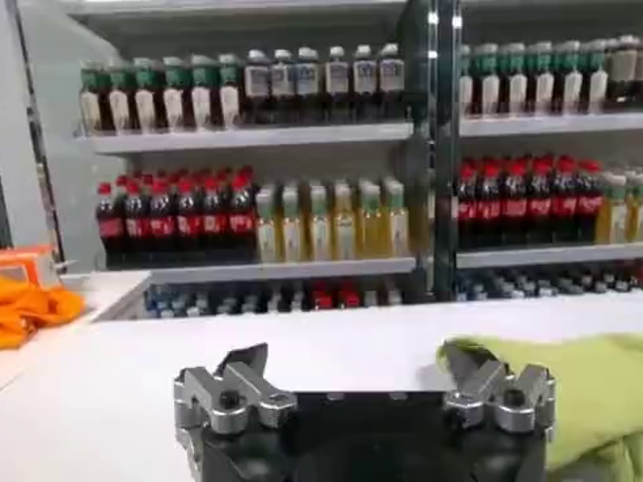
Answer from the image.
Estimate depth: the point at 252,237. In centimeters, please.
Depth: 121.3 cm.

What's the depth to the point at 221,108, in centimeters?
The camera is 117.4 cm from the point at 221,108.

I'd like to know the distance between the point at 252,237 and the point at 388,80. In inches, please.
That's roughly 22.4 in.

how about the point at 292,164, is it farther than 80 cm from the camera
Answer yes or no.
yes

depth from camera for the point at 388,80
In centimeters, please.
The camera is 116.9 cm from the point at 388,80.

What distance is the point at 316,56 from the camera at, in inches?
45.9 in or so.

